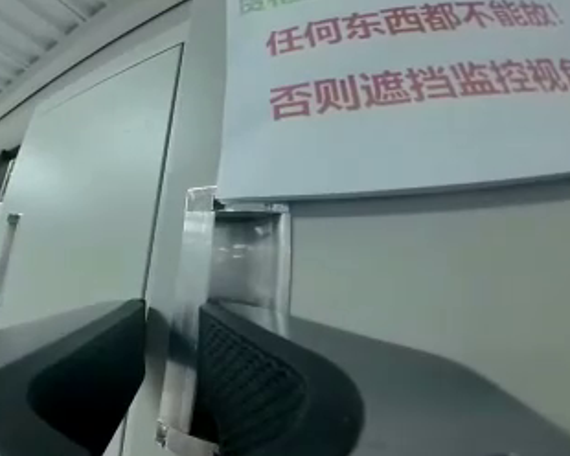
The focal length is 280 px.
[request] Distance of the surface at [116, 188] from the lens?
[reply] The surface at [116, 188] lies at roughly 6.4 inches from the camera.
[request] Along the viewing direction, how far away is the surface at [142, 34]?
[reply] The surface at [142, 34] sits 36.7 inches from the camera.
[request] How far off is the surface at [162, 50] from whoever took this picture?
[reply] The distance from the camera to the surface at [162, 50] is 7.1 inches.
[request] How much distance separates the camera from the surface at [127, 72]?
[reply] The surface at [127, 72] has a depth from the camera of 7.5 inches.
